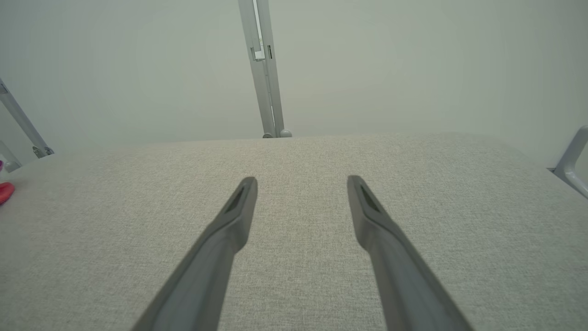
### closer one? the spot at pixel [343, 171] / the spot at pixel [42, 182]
spot at pixel [343, 171]

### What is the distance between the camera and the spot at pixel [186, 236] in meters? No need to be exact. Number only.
0.25

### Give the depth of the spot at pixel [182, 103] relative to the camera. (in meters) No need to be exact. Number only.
0.66

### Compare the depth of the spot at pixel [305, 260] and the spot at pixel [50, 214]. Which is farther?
spot at pixel [50, 214]

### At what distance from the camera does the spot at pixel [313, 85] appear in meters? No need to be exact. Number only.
0.62

